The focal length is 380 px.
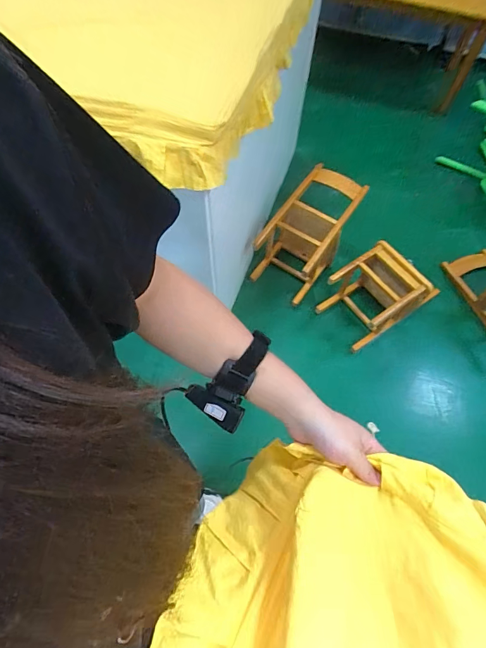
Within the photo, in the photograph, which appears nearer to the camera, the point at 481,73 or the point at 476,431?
the point at 476,431

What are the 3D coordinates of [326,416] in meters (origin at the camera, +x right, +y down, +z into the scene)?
(0.092, 0.101, 0.411)

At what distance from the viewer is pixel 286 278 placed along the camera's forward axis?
1742 mm

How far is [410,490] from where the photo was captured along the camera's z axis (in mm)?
395

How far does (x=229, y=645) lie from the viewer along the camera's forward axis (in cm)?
34.4

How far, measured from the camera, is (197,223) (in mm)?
1018

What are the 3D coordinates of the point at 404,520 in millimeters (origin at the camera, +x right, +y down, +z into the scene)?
(171, 208, 400)

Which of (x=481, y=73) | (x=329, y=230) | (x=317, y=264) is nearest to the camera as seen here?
(x=329, y=230)

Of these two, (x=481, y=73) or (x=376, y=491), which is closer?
(x=376, y=491)

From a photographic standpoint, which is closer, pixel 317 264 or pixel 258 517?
pixel 258 517

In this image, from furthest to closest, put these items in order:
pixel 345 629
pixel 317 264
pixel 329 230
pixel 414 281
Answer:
pixel 317 264
pixel 329 230
pixel 414 281
pixel 345 629

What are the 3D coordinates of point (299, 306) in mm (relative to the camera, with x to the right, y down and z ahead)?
(257, -79, 1710)

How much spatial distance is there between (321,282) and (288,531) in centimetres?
143.0

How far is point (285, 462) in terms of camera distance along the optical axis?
450 millimetres

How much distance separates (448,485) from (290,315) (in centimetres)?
132.6

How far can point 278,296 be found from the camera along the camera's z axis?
1.738 metres

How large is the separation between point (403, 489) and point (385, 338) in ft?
4.240

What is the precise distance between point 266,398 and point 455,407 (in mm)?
1352

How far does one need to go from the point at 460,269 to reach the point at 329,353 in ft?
2.610

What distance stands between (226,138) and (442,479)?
0.728 meters

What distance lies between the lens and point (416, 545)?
0.390 m

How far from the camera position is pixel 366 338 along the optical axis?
1534mm

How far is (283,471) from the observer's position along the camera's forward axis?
435mm
